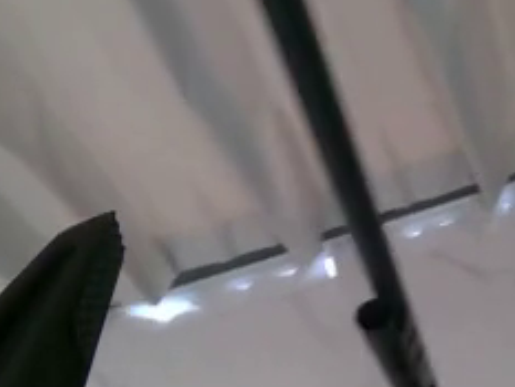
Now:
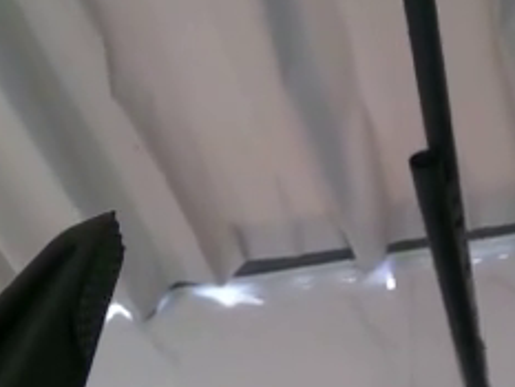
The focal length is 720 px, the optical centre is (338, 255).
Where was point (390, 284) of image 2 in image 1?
[331, 271]
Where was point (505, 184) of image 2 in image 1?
[433, 155]
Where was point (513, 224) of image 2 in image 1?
[447, 193]
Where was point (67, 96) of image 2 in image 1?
out of view
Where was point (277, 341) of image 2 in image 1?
[224, 357]
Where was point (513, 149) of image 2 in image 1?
[438, 118]
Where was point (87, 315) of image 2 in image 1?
on the gripper
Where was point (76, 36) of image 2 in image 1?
out of view
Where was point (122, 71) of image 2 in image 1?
out of view
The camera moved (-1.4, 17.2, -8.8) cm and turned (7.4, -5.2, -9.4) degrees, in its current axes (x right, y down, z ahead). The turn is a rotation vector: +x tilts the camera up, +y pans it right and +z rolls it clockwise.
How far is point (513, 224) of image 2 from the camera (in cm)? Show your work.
Match in image 1: (447, 193)
Lens distortion: small
Without the rotation = (447, 193) rotated by (-7.4, 5.2, 9.4) degrees = (516, 310)
Disparity in y = 310 - 224 = 86 px
Pixels from centre = 310 - 255 = 55 px
Depth = (focal length × move down - pixels from centre × move ahead) / disparity = (720 × 17.2 - 55 × (-8.8)) / 86 = (12384 - (-484)) / 86 = 12868 / 86 = 149.6 cm
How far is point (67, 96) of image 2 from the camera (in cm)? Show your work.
Match in image 1: out of view, so can't triangulate
Estimated depth ≈ 135.5 cm
